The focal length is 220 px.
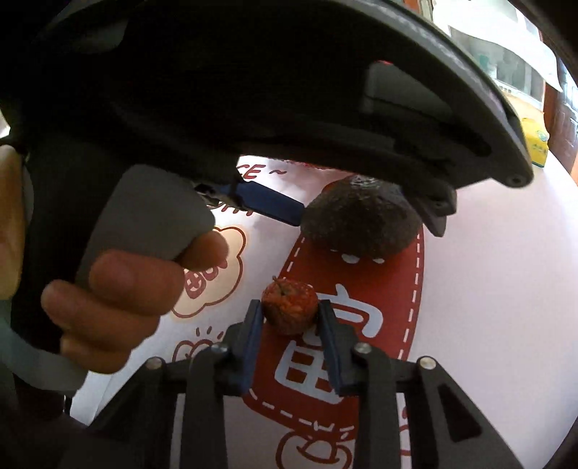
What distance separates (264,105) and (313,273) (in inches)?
4.78

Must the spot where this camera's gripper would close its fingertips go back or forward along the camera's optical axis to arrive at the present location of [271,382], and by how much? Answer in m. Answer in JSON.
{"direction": "back", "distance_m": 0.021}

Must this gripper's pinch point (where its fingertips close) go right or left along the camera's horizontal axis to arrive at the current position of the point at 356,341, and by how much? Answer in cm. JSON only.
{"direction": "right", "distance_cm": 2.7}

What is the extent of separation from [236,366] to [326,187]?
0.580 ft

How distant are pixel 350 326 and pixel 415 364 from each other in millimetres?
36

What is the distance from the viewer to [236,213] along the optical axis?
0.678ft

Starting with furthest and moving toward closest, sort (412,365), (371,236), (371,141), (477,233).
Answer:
(477,233) → (371,236) → (412,365) → (371,141)

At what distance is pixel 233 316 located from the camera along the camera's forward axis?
139mm

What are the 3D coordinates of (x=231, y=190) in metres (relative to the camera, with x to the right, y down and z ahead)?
(-0.035, -0.035, 0.126)

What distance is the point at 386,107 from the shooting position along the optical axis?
34 mm

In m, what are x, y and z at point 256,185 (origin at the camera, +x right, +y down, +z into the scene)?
(-0.021, -0.040, 0.136)

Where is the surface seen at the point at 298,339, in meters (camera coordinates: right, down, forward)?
(0.005, 0.053, 0.122)

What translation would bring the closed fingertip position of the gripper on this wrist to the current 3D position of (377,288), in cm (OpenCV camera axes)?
(5.5, -1.1, 0.2)

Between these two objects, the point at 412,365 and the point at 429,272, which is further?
the point at 429,272

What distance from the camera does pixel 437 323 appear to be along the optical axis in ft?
0.349

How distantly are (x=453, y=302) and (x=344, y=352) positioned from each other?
0.091m

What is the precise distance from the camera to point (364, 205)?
0.370ft

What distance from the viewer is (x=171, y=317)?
0.482 feet

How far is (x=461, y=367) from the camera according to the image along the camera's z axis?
85mm

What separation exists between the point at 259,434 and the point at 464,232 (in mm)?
204

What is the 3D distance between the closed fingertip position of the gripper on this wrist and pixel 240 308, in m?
0.037

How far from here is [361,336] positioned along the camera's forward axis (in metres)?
0.115

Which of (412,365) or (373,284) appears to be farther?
(373,284)

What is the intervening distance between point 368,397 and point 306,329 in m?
0.065

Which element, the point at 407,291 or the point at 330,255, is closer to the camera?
the point at 407,291

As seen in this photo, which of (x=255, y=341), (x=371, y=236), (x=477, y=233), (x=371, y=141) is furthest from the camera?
(x=477, y=233)

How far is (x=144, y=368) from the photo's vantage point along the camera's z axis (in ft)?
0.197
